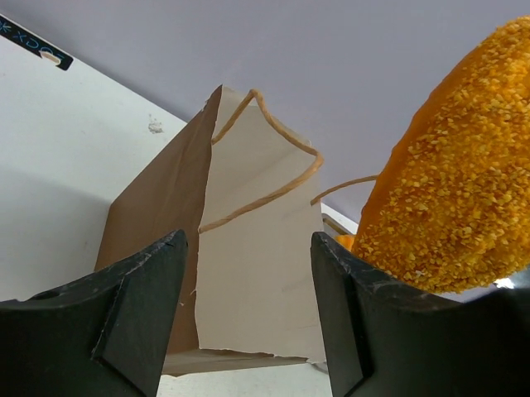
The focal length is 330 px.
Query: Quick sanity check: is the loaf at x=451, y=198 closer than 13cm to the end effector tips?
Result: Yes.
